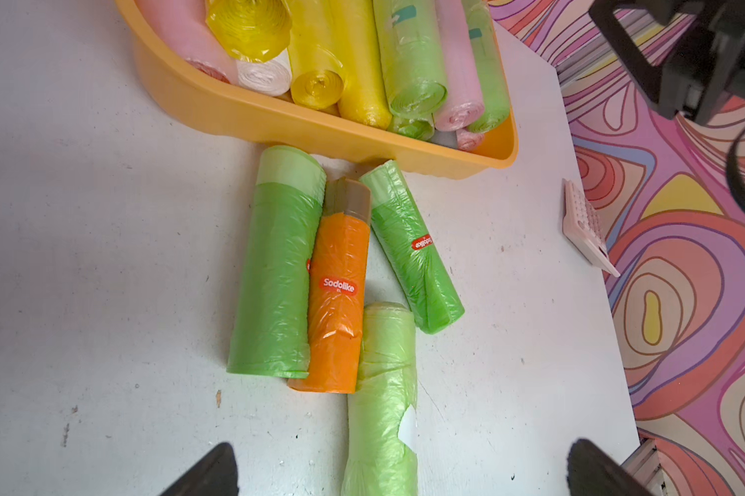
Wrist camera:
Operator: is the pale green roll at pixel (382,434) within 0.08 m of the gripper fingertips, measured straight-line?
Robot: No.
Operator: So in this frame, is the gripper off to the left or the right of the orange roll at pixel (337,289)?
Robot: Right.
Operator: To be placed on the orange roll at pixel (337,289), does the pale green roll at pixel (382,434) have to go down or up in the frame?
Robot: Up.
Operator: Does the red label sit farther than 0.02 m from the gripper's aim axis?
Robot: Yes.
